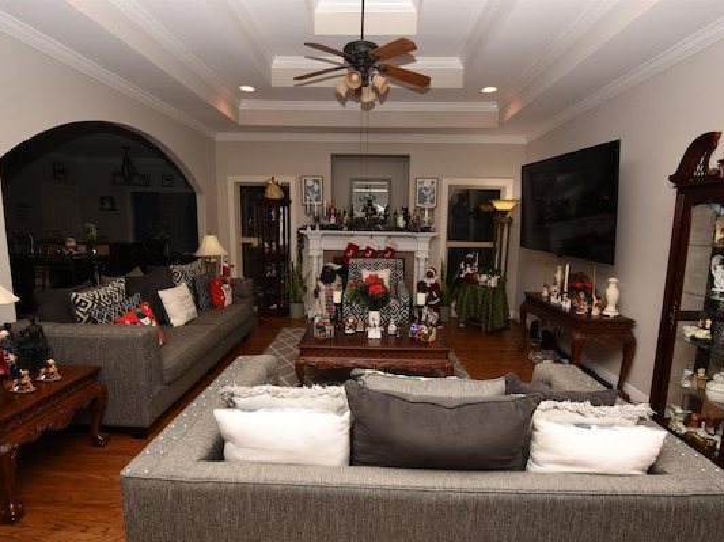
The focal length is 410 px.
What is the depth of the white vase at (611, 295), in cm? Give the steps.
Edge pixels: (611, 277), (610, 317)
Actual span ≈ 32.8 cm
Apparent span = √((611 − 610)² + (317 − 277)²) = 40 px
Distance = focal length × actual span ÷ apparent span = 410 × 32.8 ÷ 40 = 336.2 cm
